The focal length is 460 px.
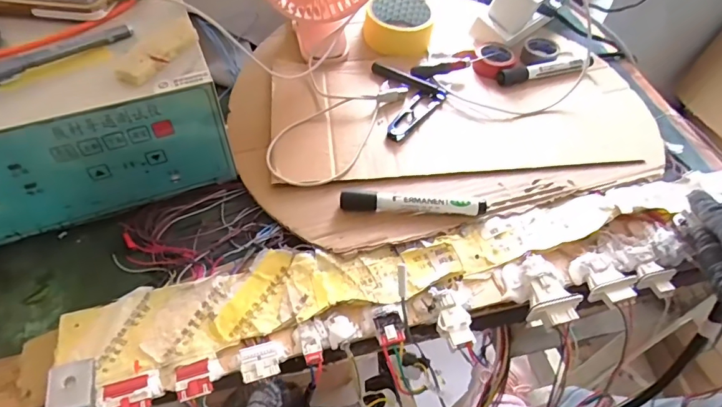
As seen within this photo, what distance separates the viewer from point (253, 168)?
18.23 inches

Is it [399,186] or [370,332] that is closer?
[370,332]

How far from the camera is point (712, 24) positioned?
3.683 ft

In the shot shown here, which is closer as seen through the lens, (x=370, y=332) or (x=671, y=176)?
(x=370, y=332)

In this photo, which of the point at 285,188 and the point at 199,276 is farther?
the point at 285,188

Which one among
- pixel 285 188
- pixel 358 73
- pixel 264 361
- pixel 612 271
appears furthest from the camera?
pixel 358 73

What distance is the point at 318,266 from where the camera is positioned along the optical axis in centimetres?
39.6

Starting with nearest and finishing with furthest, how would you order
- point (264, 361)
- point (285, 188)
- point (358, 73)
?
point (264, 361) < point (285, 188) < point (358, 73)

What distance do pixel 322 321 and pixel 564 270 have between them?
0.215m

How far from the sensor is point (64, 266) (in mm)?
417

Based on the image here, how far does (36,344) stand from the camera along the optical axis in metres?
0.369

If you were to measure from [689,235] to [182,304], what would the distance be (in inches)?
16.89

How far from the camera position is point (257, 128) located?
1.622ft

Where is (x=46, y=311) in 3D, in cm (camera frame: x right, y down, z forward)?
(-26.8, 9.2, 39.2)

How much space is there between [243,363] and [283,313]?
4.9 cm

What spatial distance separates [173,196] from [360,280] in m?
0.208

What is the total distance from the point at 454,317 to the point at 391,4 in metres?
0.441

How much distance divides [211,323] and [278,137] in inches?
8.14

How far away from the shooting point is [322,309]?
1.201 feet

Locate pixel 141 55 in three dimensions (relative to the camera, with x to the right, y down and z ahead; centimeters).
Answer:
(-17.6, -11.8, 36.9)

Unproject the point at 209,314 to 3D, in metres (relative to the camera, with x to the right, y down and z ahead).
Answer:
(-0.121, 0.089, 0.367)

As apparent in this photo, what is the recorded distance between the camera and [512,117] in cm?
51.8

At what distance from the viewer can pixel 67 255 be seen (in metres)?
0.422
